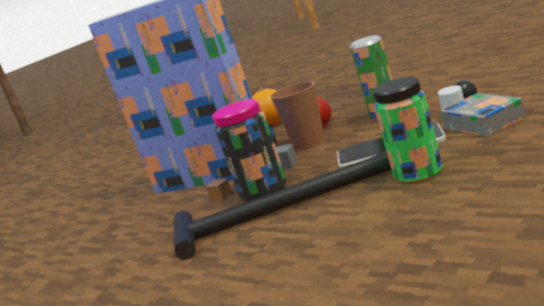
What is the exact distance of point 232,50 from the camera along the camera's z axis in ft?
3.409

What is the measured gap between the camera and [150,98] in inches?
42.10

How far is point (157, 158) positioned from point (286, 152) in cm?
22.5

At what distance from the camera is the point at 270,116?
127.8 centimetres

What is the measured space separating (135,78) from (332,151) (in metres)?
0.332

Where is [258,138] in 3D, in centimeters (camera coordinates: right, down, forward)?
(-1.9, -2.0, 93.4)

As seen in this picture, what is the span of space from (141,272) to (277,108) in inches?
14.76

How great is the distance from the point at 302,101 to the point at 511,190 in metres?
0.411

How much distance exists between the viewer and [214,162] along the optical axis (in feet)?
3.538

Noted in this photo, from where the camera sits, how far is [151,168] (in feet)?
3.682

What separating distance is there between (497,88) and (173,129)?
52.7cm

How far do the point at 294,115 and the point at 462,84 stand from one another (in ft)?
0.867

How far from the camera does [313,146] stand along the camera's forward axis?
110.6 cm

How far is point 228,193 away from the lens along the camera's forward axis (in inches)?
40.12

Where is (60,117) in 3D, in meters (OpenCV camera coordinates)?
(-0.718, -0.120, 2.268)

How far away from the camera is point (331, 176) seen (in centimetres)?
89.5

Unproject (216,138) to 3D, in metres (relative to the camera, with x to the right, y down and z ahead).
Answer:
(-0.089, -0.023, 1.059)

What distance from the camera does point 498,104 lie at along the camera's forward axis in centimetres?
93.3
